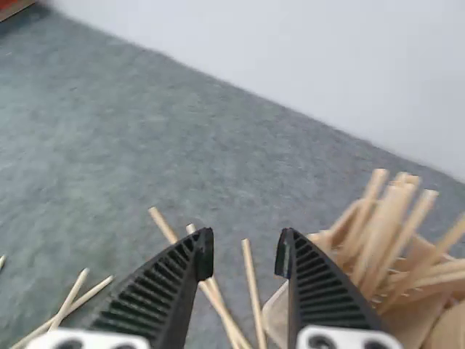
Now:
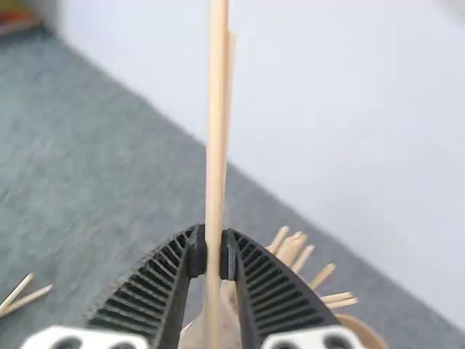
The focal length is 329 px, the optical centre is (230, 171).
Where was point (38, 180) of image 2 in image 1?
[72, 168]
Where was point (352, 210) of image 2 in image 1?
out of view
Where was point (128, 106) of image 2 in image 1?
[148, 66]
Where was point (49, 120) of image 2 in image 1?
[68, 100]
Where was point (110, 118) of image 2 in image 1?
[132, 83]
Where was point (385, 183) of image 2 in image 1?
out of view
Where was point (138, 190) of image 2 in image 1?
[181, 156]
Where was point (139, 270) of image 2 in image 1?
on the gripper
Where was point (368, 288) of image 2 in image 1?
out of view
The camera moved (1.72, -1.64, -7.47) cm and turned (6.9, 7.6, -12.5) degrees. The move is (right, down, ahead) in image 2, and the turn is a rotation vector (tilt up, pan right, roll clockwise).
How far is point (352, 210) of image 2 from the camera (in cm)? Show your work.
Match in image 1: out of view, so can't triangulate
Depth ≈ 48.8 cm
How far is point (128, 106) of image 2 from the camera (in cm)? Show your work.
Match in image 1: (148, 66)
Lens distortion: small
With the camera's turn undone = (148, 66) rotated by (-6.9, -7.6, 12.5) degrees = (125, 85)
Disparity in y = 85 - 106 = -21 px
Pixels from centre = 85 - 171 = -86 px
Depth = (focal length × move down - pixels from centre × move ahead) / disparity = (329 × (-1.64) - (-86) × (-7.47)) / (-21) = (-539.56 - 642.42) / (-21) = -1181.98 / (-21) = 56.3 cm
